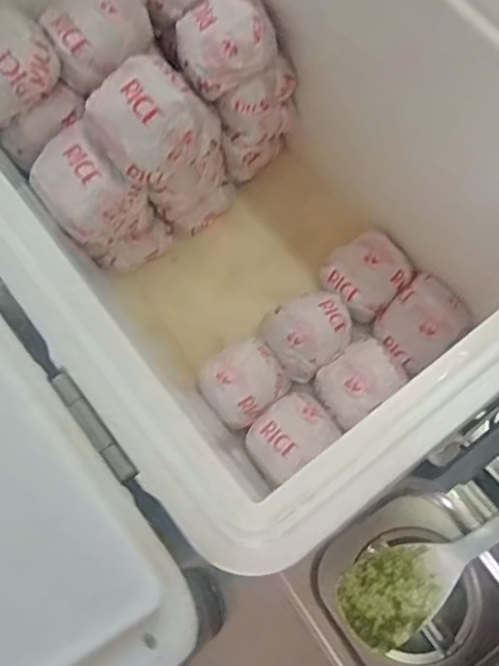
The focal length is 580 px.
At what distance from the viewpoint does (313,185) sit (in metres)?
0.601

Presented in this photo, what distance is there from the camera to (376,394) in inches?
19.31

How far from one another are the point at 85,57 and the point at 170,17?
8.0 cm

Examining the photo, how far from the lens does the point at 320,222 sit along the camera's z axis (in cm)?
59.4

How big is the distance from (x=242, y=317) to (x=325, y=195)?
151mm

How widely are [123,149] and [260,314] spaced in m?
0.208

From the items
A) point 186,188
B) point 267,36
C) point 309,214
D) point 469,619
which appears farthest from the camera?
point 309,214

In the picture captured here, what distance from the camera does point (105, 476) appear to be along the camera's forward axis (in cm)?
24.7

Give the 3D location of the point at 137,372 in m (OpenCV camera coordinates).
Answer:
(-0.052, 0.019, 0.275)

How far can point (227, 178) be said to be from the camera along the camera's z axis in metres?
0.604

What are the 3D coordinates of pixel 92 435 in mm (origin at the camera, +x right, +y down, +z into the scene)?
(-68, 45, 257)

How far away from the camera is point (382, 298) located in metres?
0.533

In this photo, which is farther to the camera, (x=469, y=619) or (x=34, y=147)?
(x=34, y=147)

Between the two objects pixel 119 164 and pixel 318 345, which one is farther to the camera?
pixel 318 345

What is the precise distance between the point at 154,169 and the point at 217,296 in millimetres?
176

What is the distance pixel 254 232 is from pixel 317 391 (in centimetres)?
19.8

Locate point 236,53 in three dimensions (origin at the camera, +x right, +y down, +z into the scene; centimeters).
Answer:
(-0.9, -21.7, 46.7)

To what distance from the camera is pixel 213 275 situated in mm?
617

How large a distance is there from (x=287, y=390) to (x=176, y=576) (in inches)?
12.14

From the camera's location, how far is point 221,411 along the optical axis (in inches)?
20.26

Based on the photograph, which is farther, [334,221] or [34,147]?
[334,221]

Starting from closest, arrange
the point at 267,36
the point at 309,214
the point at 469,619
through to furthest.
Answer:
the point at 469,619 < the point at 267,36 < the point at 309,214

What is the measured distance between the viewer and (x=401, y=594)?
44.2 centimetres
